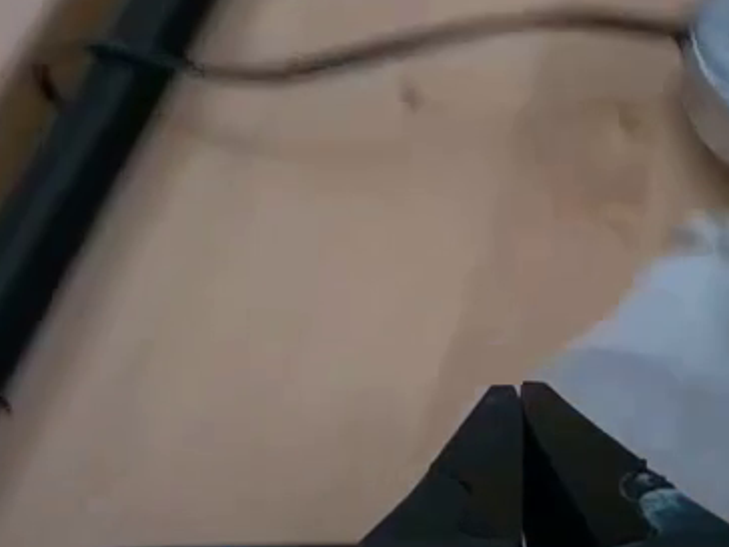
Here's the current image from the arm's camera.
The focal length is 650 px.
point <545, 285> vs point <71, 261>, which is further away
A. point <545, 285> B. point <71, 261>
B
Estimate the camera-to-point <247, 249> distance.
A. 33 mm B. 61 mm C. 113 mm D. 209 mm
D
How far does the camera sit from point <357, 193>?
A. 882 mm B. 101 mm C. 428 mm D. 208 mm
D
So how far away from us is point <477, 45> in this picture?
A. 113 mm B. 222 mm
B
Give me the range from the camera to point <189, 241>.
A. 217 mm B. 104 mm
A
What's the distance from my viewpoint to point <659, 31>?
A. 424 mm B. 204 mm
B
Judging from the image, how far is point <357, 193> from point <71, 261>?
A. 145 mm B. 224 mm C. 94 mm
C
